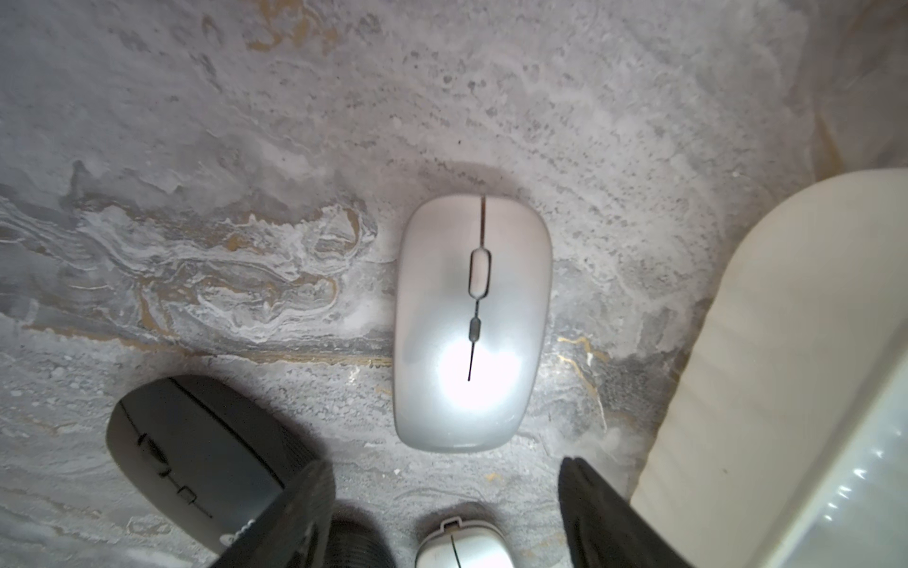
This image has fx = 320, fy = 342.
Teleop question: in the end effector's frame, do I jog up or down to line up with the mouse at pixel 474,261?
Up.
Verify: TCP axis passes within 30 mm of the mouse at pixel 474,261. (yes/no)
No.
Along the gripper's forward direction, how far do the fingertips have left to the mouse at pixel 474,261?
4.3 cm.
